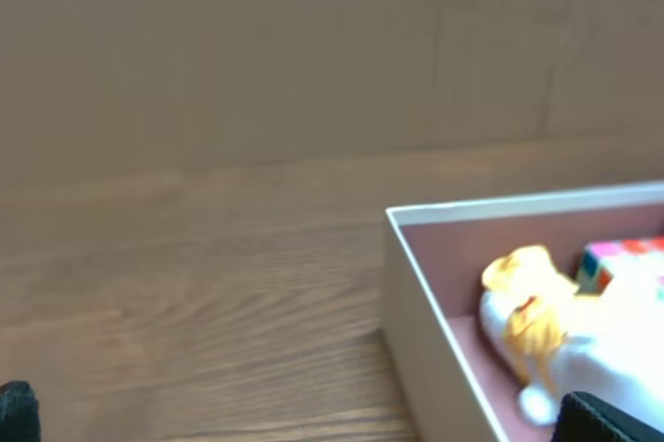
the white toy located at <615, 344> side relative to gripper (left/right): Right.
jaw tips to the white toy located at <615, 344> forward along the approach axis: 12.4 centimetres.
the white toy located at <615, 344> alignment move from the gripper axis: Right: 14.7 centimetres and down: 8.7 centimetres.
